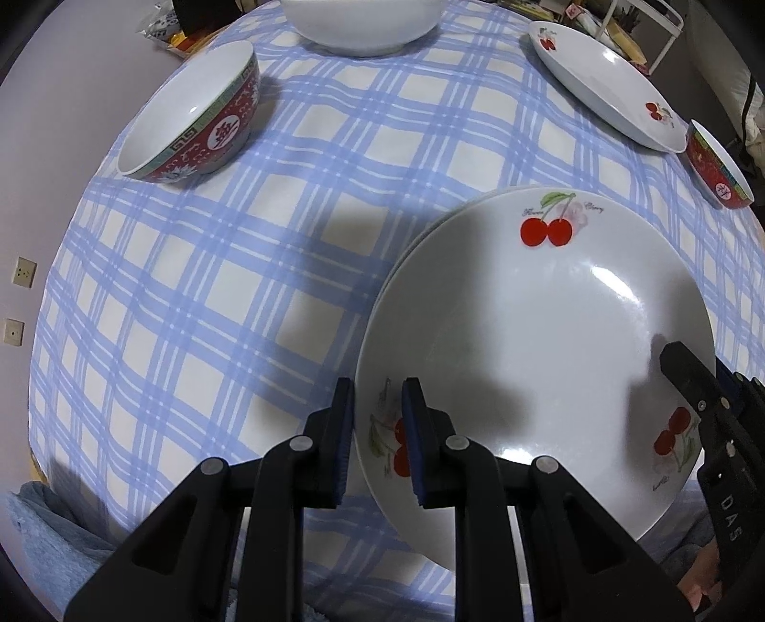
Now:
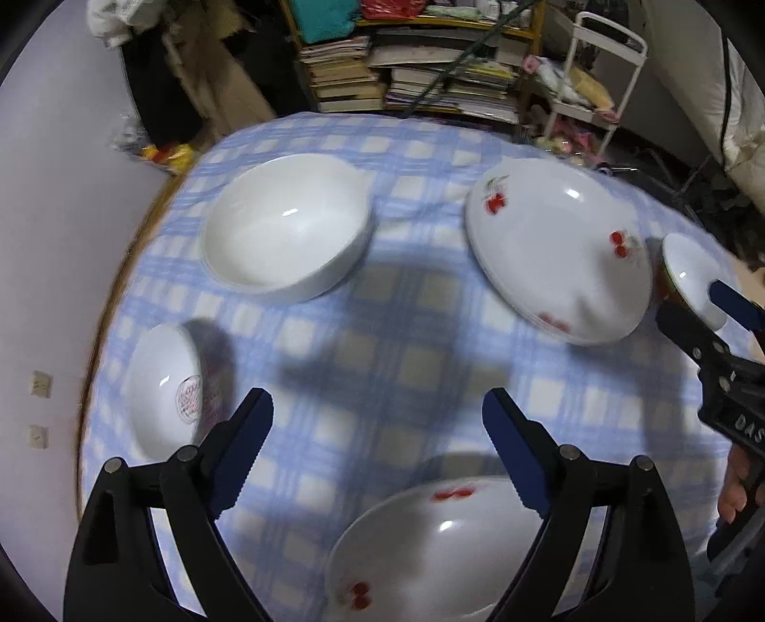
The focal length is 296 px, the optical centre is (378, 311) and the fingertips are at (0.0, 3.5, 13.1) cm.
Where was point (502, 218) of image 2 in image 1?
[553, 54]
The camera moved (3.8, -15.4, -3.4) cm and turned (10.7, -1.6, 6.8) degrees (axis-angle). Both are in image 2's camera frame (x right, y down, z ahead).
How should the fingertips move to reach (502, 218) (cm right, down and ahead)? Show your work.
Same point in image 1: (553, 54)
Lens distortion: too large to triangulate
Estimated depth: about 24.1 cm
Right of the camera: about 11.2 cm
Down from the camera: about -8.3 cm
From the fingertips = (right, down, depth) - fingertips = (11.2, -8.3, 24.1) - (0.0, 3.5, 13.1) = (11.2, -11.8, 11.0) cm
Is that point where the fingertips would close? no
